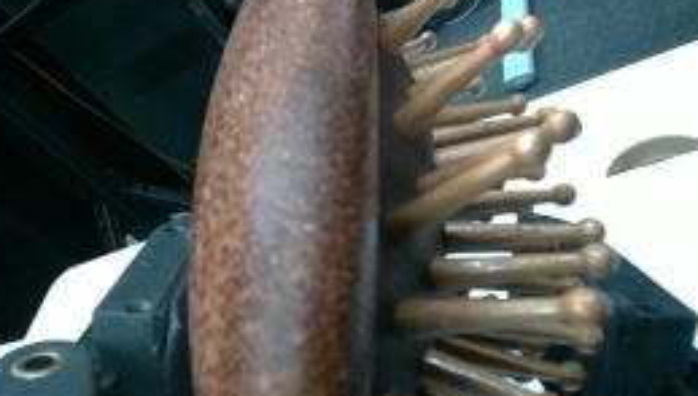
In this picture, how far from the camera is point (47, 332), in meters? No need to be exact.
~0.51 meters
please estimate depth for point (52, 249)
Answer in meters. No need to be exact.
~1.47 meters
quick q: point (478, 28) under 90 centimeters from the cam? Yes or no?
no
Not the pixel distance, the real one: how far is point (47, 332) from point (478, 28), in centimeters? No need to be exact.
~141 centimeters
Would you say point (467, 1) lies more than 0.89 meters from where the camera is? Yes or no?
yes
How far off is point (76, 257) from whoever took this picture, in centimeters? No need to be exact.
~153 centimeters
